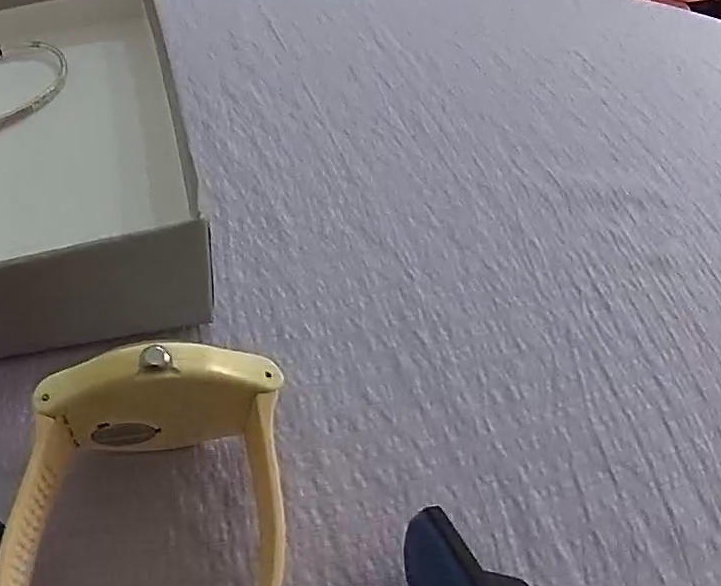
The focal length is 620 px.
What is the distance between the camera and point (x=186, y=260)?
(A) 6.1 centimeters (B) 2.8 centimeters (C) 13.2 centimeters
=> (C) 13.2 centimeters
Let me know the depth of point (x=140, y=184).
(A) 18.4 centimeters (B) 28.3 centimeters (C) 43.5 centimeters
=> (A) 18.4 centimeters
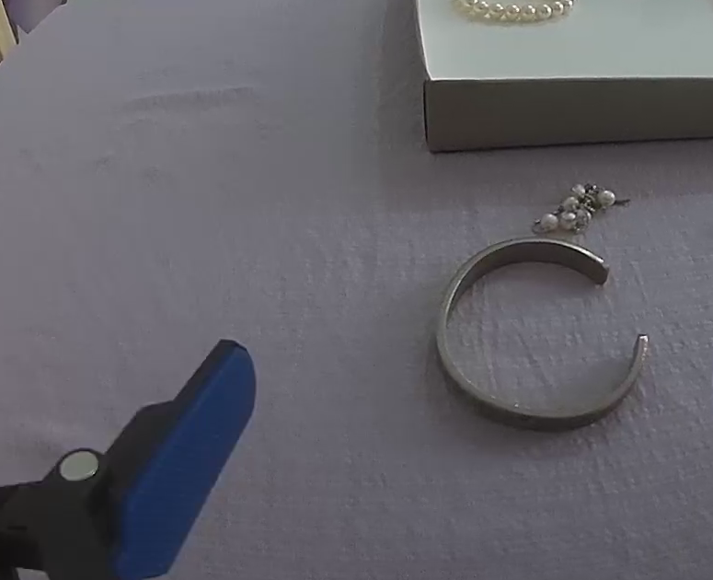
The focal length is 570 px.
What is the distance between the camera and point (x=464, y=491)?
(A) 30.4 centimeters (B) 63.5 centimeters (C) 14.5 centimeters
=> (C) 14.5 centimeters
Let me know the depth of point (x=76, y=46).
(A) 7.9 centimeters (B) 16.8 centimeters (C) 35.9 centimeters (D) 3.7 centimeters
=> (C) 35.9 centimeters
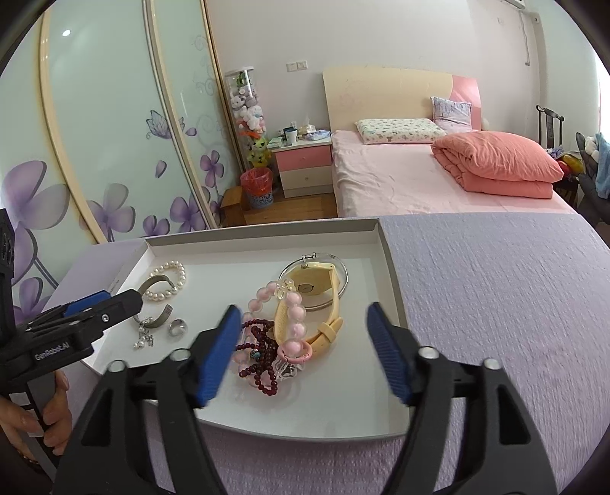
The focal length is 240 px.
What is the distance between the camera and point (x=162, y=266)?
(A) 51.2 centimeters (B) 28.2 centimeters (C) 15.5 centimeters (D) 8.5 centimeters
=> (B) 28.2 centimeters
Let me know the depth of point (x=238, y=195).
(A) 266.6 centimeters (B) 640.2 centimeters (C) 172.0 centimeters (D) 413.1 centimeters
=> (C) 172.0 centimeters
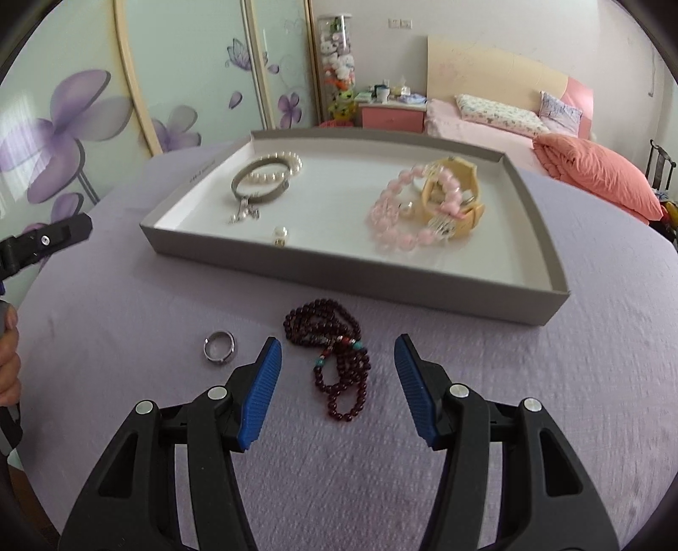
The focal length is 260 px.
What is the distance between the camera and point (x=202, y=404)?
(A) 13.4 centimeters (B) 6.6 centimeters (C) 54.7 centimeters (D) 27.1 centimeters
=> (B) 6.6 centimeters
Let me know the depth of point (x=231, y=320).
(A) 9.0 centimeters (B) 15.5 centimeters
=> (B) 15.5 centimeters
